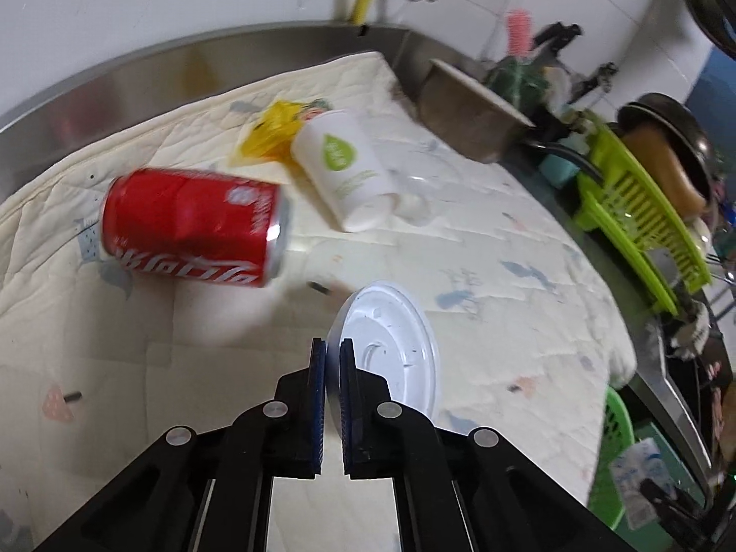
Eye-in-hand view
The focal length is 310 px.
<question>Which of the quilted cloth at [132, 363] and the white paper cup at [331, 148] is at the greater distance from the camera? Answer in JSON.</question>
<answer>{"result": "white paper cup"}</answer>
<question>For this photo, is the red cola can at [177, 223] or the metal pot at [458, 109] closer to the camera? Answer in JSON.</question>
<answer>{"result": "red cola can"}</answer>
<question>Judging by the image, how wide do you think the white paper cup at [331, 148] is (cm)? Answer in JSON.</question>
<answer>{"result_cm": 5.3}</answer>
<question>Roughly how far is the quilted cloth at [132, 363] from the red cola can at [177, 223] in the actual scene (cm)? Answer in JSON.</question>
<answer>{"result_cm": 8.7}</answer>
